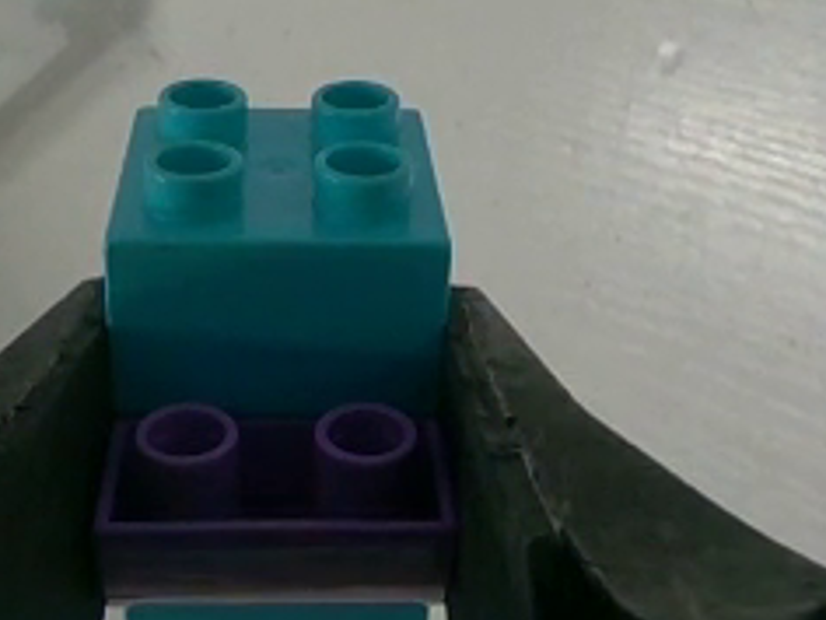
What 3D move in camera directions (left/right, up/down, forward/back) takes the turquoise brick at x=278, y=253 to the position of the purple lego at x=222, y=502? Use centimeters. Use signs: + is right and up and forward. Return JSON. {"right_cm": -0.5, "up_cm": -2.2, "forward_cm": -0.2}
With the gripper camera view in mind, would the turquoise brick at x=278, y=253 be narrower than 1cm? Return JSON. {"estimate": false}
